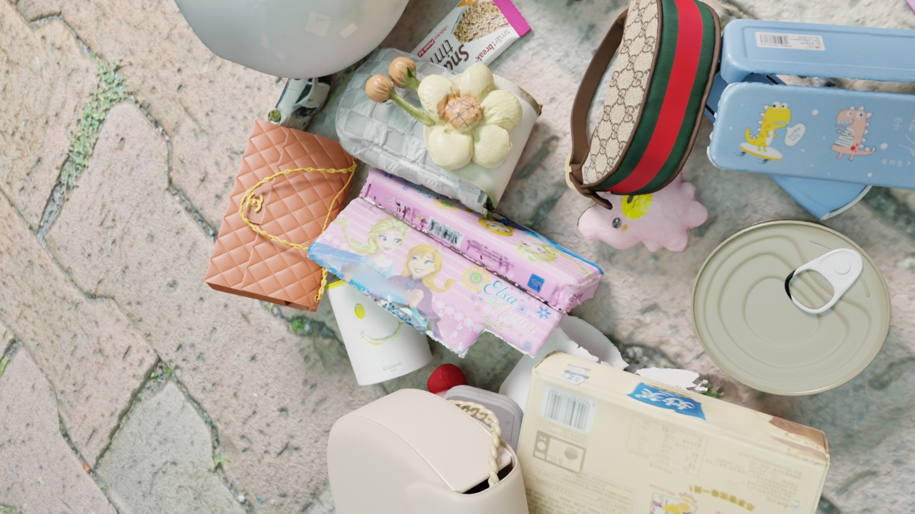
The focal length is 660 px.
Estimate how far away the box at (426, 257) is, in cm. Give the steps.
Edges: (345, 208), (557, 326)
Real size ≈ 21.3 cm
Apparent size = √((557 − 345)² + (326 − 208)²) = 243 px
Distance = focal length × real size ÷ apparent size = 660 × 21.3 ÷ 243 = 57.9 cm
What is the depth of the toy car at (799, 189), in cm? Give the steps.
Edges: (716, 73), (855, 204)
Real size ≈ 14.4 cm
Apparent size = √((855 − 716)² + (204 − 73)²) = 191 px
Distance = focal length × real size ÷ apparent size = 660 × 14.4 ÷ 191 = 49.8 cm
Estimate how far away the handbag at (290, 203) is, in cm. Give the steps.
Edges: (305, 132), (260, 300)
Real size ≈ 17.4 cm
Apparent size = √((305 − 260)² + (300 − 132)²) = 174 px
Distance = focal length × real size ÷ apparent size = 660 × 17.4 ÷ 174 = 66.0 cm
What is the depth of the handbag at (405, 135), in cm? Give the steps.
Edges: (347, 84), (520, 158)
Real size ≈ 16.4 cm
Apparent size = √((520 − 347)² + (158 − 84)²) = 188 px
Distance = focal length × real size ÷ apparent size = 660 × 16.4 ÷ 188 = 57.6 cm
